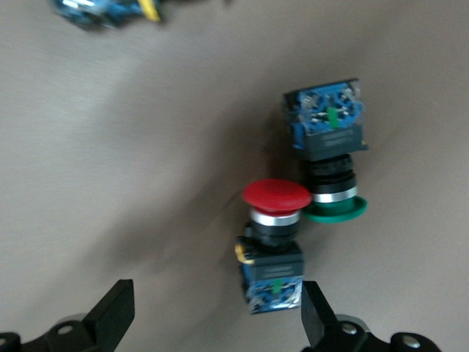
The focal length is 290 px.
From the gripper, is the green-capped switch located at 329,162 toward the right or left edge of the image? -> Right.
In which vertical direction, as seen in the image, should the gripper move to get closer to the green-capped switch located at 329,162? -> Up.
Out of reach or not: with a 4 inches straight-line reach from the fingertips, is the red button located at 274,221 out of reach? -> No.
